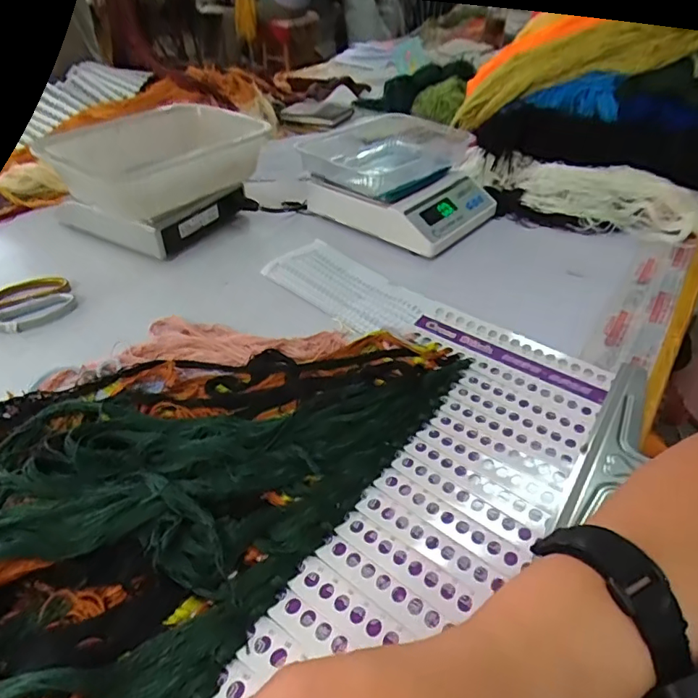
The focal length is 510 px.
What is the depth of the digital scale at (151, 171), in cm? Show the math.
Edges: (57, 209), (258, 159)
True size: about 30.5 cm
Size in the image = sqrt((258 - 57)^2 + (209 - 159)^2) = 207 px
Distance = focal length * true size / size in the image = 510 * 30.5 / 207 = 75.1 cm
